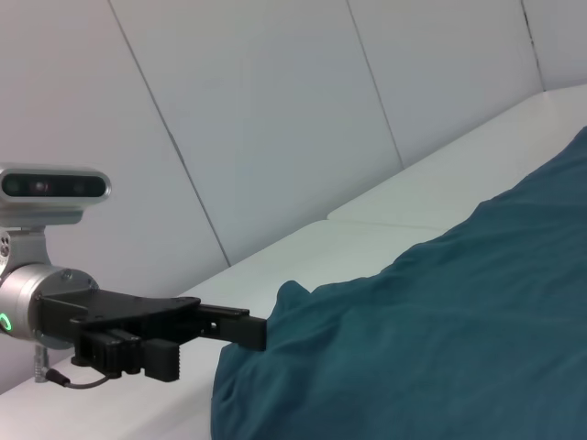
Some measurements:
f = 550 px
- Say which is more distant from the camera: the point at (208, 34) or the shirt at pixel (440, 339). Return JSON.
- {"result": "point at (208, 34)"}
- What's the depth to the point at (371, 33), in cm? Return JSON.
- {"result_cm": 102.1}
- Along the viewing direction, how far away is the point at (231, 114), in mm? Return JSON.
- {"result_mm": 913}
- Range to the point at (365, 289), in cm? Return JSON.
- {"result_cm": 58.9}
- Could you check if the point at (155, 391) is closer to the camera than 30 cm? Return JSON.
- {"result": false}
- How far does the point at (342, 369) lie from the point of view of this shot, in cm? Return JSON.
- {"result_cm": 46.8}
